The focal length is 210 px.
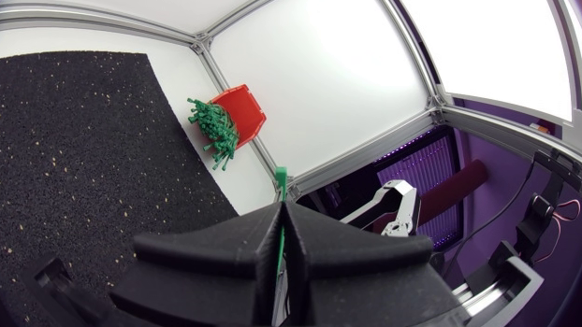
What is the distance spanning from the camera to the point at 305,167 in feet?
2.886

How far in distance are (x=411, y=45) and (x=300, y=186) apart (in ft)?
2.411

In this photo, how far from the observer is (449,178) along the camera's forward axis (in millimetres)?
2141

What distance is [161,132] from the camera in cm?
36.9

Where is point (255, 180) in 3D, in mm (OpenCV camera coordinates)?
(-119, 60, 718)

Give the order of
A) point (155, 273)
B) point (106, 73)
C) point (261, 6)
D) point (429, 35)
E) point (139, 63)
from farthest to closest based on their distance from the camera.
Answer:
point (261, 6), point (429, 35), point (139, 63), point (106, 73), point (155, 273)

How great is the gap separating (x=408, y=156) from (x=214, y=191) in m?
2.602

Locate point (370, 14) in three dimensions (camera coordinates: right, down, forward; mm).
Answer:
(315, -568, 631)

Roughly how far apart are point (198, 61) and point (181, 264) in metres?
0.835

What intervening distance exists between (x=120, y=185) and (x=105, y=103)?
14.8 centimetres

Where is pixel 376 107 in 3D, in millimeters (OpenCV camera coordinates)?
(339, -214, 767)

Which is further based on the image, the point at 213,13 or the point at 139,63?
the point at 213,13

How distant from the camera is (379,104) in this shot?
2.495ft

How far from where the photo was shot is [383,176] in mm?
2656

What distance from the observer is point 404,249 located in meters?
0.040

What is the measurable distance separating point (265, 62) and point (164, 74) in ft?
1.313

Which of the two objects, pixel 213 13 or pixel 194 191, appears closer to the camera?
pixel 194 191

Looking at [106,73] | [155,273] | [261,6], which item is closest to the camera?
[155,273]

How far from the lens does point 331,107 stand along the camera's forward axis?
30.83 inches

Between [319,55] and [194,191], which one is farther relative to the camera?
[319,55]

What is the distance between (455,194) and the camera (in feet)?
6.531

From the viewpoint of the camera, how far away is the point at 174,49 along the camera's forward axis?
1.794 feet
